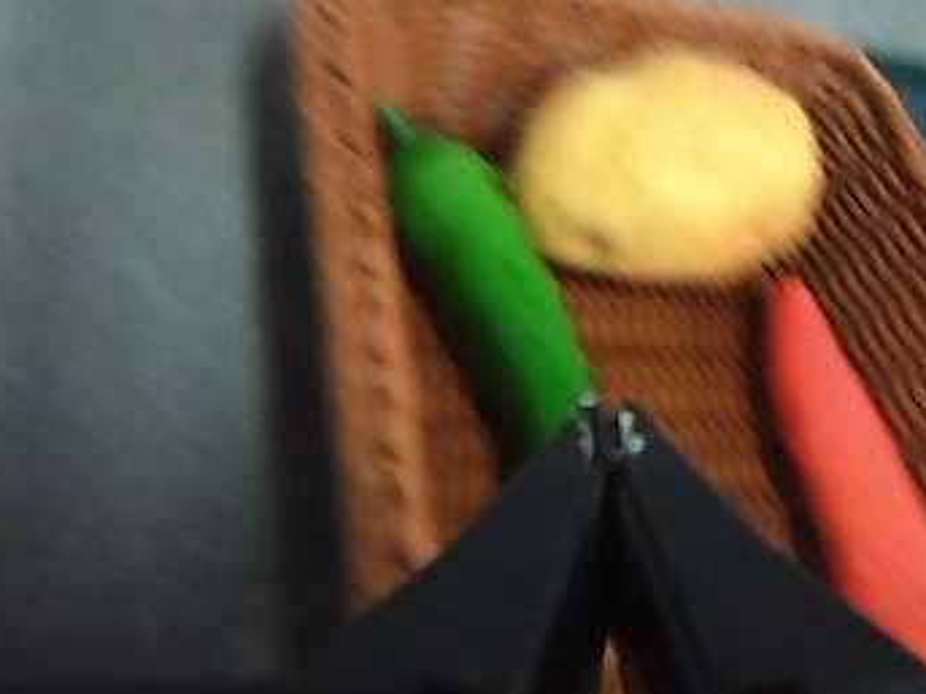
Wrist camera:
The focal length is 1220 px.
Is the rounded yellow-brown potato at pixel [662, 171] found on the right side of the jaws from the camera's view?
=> yes
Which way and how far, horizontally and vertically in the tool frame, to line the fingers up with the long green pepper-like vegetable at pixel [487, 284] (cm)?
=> left: 3.0 cm, down: 5.4 cm
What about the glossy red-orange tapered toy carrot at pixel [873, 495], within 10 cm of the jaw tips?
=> no
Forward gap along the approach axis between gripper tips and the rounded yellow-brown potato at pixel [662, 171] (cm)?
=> 18.7 cm
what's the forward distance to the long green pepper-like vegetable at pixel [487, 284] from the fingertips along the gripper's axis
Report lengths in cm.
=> 16.0 cm
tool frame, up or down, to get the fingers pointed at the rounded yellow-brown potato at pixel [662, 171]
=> down
